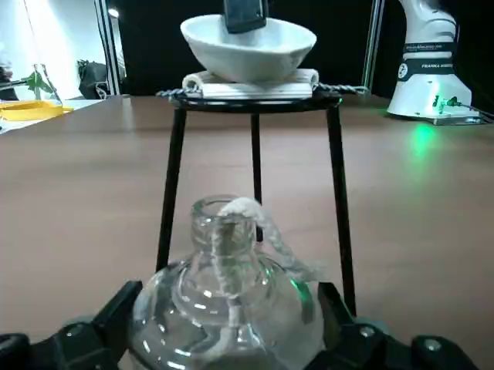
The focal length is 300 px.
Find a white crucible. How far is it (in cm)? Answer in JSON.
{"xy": [247, 50], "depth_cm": 12.0}
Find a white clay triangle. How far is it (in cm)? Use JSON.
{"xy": [251, 86], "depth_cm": 12.8}
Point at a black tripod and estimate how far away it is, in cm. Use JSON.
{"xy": [171, 186], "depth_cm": 14.5}
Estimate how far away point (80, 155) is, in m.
0.492
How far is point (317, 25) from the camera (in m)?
1.240
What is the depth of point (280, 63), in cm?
12.6
